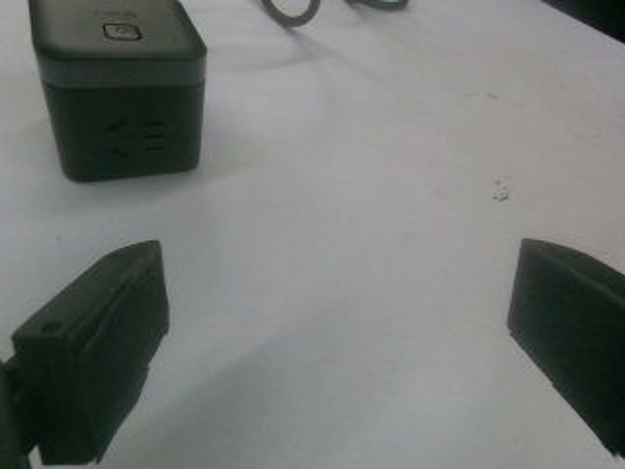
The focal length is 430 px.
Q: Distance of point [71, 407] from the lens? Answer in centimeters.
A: 6.1 centimeters
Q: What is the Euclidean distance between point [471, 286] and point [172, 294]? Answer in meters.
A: 0.131 meters
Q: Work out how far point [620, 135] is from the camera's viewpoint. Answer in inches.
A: 13.7 inches
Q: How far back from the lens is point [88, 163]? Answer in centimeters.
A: 17.2 centimeters
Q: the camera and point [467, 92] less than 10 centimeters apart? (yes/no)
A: no
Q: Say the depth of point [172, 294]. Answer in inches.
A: 6.2 inches
